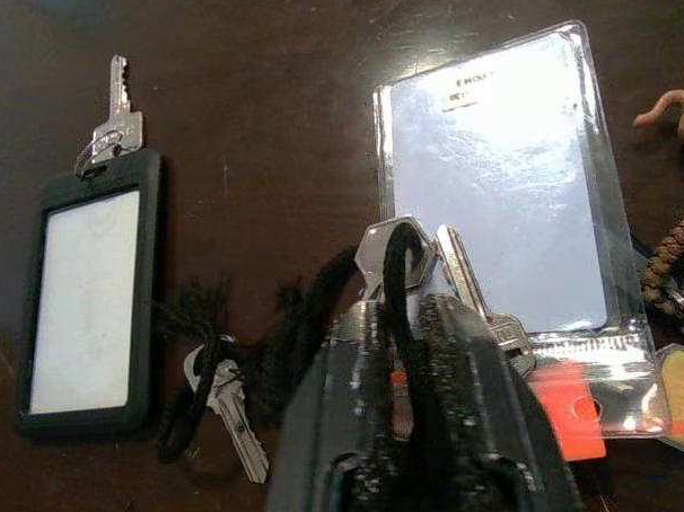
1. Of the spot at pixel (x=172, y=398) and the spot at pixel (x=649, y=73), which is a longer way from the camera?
The spot at pixel (x=172, y=398).
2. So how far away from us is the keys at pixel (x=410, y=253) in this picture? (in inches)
Roughly 4.9 inches.
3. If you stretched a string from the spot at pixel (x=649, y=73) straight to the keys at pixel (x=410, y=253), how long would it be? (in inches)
Roughly 3.0 inches.
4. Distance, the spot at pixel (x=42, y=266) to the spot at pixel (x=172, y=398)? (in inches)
Roughly 3.4 inches.
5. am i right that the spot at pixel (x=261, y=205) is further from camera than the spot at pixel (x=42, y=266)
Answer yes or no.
No.
